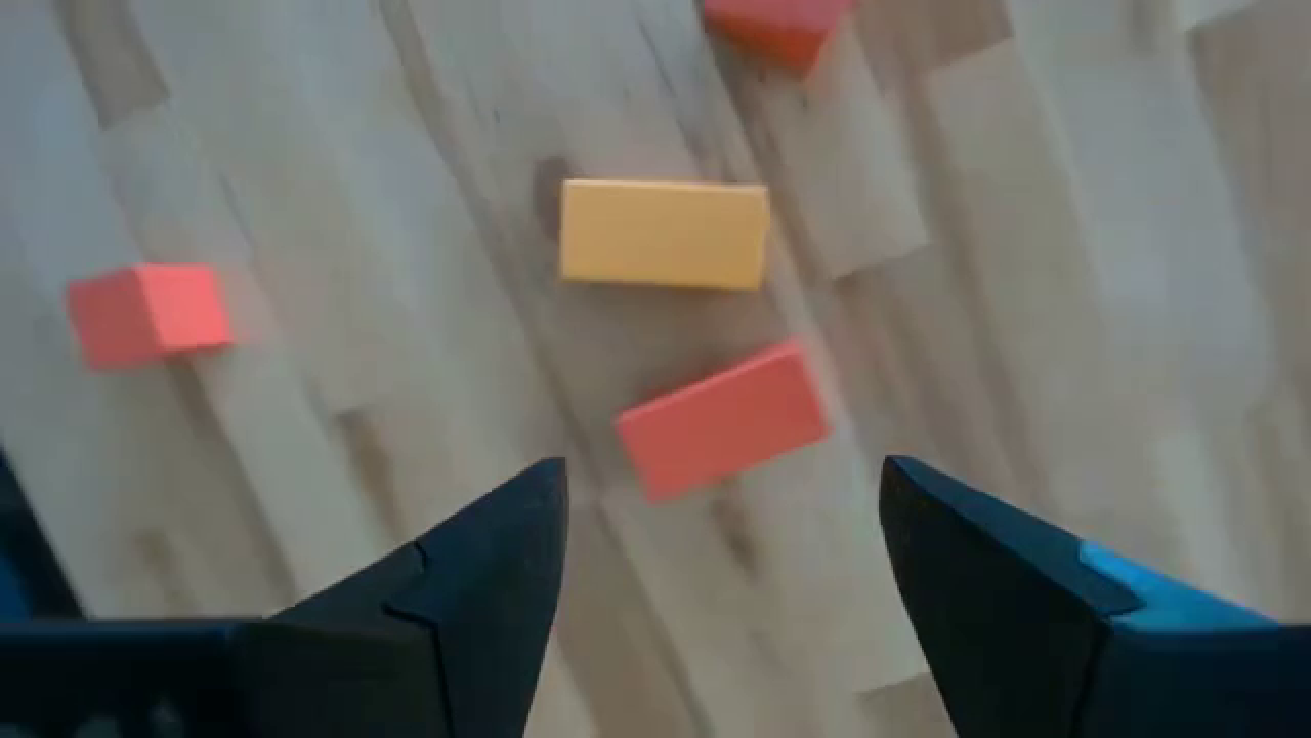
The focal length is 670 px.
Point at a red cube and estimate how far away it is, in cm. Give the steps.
Location: (144, 314)
Endpoints: (138, 264), (157, 359)
Size in pixels = √((157 − 138)² + (359 − 264)²) = 97 px
Real size ≈ 3.1 cm
Distance = focal length × real size ÷ size in pixels = 670 × 3.1 ÷ 97 = 21.4 cm
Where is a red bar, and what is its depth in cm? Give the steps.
Location: (722, 419)
Endpoints: (632, 460), (814, 385)
Size in pixels = √((814 − 632)² + (460 − 385)²) = 197 px
Real size ≈ 5.9 cm
Distance = focal length × real size ÷ size in pixels = 670 × 5.9 ÷ 197 = 20.1 cm
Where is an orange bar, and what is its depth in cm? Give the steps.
Location: (666, 230)
Endpoints: (560, 229), (769, 238)
Size in pixels = √((769 − 560)² + (238 − 229)²) = 209 px
Real size ≈ 6.1 cm
Distance = focal length × real size ÷ size in pixels = 670 × 6.1 ÷ 209 = 19.6 cm
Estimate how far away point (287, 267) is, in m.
0.238
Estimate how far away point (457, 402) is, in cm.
23.8
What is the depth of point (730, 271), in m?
0.193
